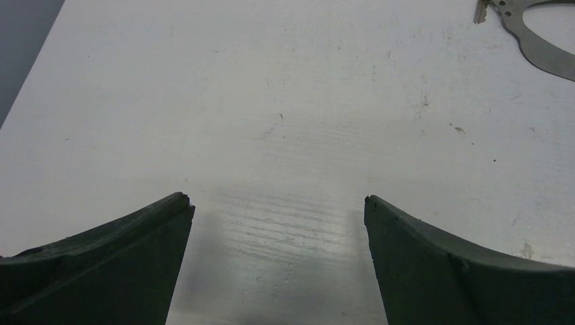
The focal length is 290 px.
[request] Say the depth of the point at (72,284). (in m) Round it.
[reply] 0.07
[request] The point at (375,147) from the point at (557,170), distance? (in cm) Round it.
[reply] 11
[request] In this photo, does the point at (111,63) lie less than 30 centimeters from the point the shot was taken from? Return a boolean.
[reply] true
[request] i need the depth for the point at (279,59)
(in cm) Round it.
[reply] 21
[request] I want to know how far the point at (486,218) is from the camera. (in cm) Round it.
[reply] 17
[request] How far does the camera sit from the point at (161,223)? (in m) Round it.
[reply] 0.11
